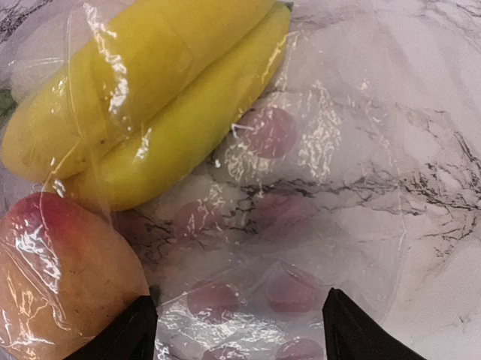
the banana at <151, 161> ahead of fingertips along the gripper's pointing direction - 2.8 cm.
the banana at <151, 161> side relative to gripper (left/right) - Left.
Up or down in image to aim the jaws at the banana at <151, 161> - Up.
